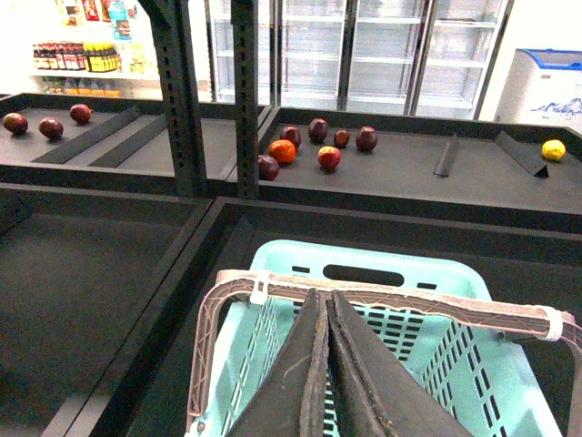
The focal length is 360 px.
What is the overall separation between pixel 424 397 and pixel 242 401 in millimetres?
367

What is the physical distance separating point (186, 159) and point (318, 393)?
823mm

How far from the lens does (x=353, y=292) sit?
0.837 ft

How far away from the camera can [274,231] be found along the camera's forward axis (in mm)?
866

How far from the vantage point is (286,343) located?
0.078 m

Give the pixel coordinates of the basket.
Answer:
(382, 274)

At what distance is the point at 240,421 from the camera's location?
0.197ft

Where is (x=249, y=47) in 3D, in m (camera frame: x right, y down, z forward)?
(-0.076, -0.327, 0.675)

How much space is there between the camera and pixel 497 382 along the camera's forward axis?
1.139 ft

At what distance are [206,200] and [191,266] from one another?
25.1 cm

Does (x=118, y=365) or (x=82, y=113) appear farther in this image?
(x=82, y=113)

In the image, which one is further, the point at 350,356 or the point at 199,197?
the point at 199,197

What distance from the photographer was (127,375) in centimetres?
47.3

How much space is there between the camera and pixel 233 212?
850mm

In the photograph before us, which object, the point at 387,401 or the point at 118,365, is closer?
the point at 387,401

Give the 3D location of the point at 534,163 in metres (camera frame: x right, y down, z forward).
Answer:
(0.831, -0.203, 1.226)

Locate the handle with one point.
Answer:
(409, 305)

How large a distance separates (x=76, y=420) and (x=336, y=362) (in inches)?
18.28

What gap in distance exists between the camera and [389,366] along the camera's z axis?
0.070 m
